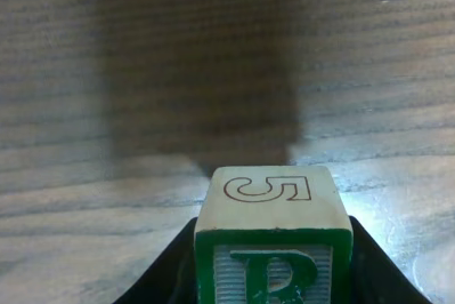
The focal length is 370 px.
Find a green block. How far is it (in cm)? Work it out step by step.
Position in the image: (274, 236)
Edges: (195, 240), (351, 240)
Size in pixels = 351 − 195 = 156 px
True size ≈ 2.9 cm
Depth = focal length × true size ÷ size in pixels = 370 × 2.9 ÷ 156 = 6.9 cm
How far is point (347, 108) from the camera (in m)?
0.12
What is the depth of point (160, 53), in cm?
11.2
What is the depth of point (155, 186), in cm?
12.1
